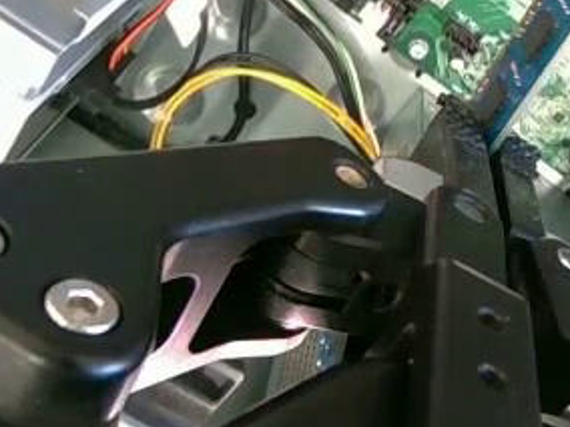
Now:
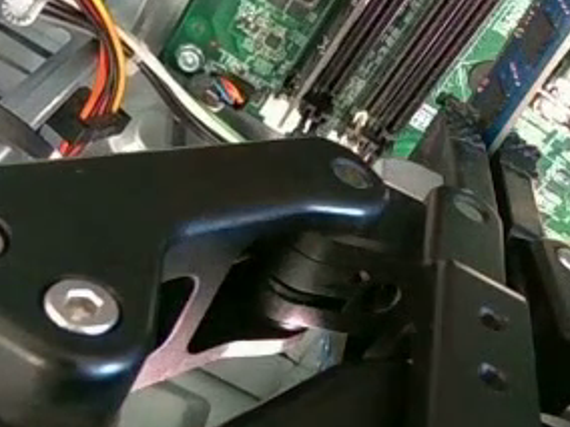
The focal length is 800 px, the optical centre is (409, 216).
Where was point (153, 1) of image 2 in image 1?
out of view
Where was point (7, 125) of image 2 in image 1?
out of view
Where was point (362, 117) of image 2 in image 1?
out of view
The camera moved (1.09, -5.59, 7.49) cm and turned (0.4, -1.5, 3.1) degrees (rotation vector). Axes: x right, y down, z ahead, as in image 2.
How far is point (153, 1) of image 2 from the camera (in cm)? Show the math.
Same point in image 1: out of view, so can't triangulate
Depth: about 22.0 cm
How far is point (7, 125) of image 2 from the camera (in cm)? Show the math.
Same point in image 1: out of view, so can't triangulate
Depth: about 15.6 cm
